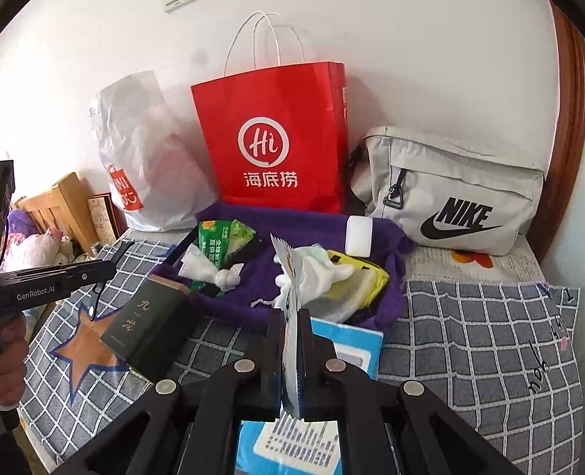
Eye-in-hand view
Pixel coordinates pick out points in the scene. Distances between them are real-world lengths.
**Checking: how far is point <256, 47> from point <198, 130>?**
roughly 0.226 m

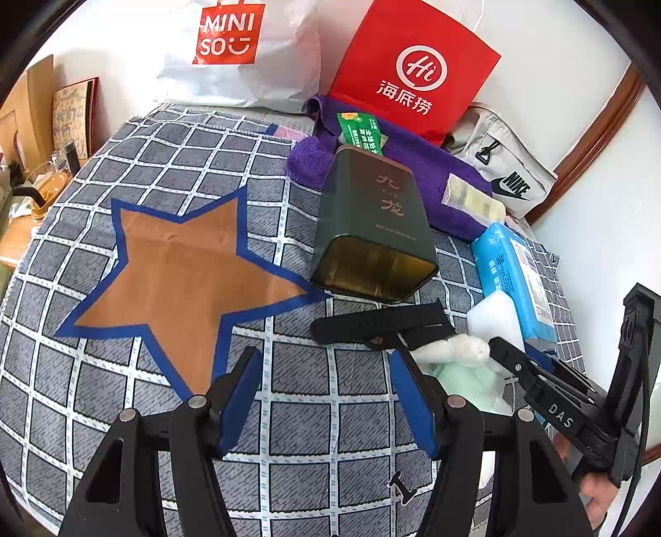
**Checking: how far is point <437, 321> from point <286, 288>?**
roughly 0.136 m

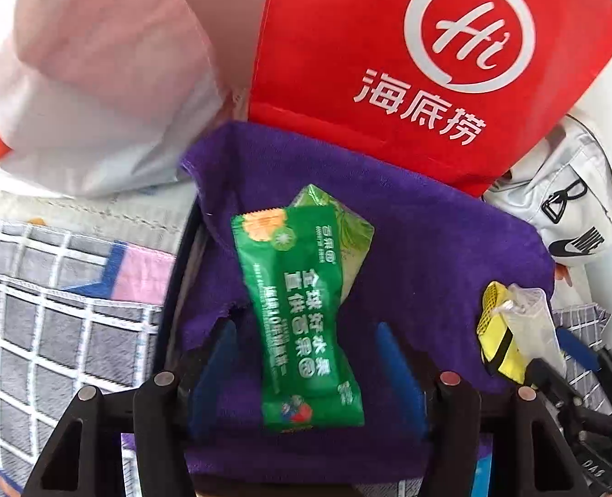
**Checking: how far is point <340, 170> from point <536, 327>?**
roughly 0.213 m

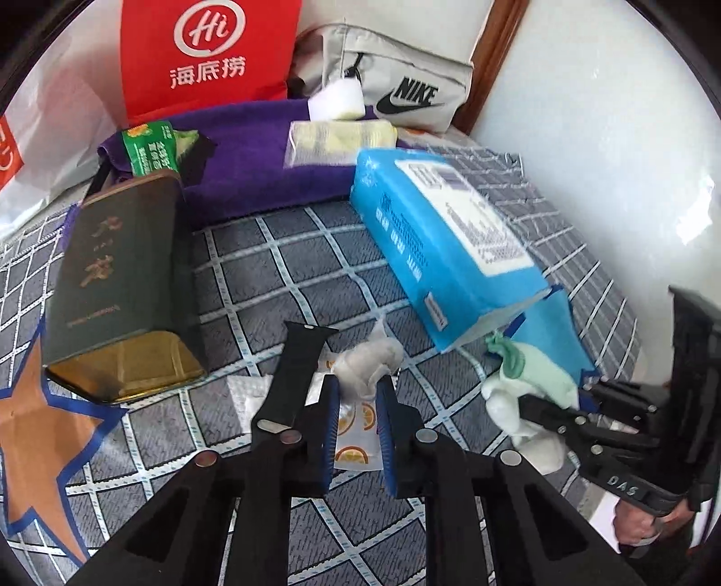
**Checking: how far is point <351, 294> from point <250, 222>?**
roughly 0.099 m

